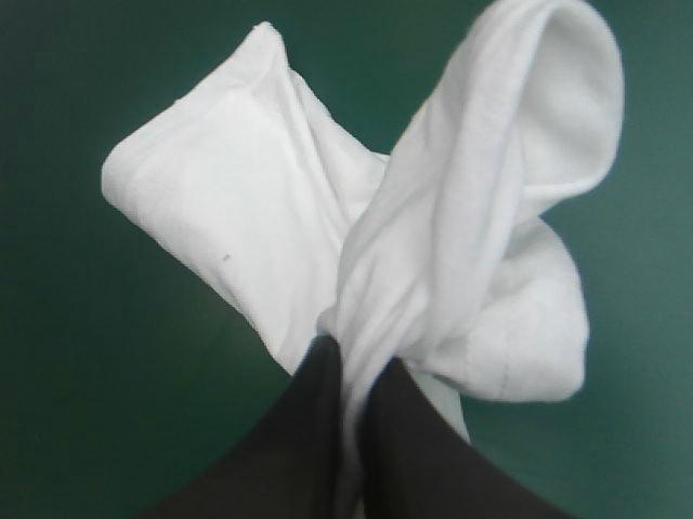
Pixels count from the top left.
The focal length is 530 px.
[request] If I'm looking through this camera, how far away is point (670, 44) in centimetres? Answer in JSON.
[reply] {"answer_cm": 28.7}
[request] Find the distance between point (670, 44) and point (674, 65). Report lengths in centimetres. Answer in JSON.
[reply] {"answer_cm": 1.2}
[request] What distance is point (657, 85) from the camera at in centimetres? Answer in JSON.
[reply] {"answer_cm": 28.5}
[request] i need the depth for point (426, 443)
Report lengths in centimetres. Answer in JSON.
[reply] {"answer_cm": 7.7}
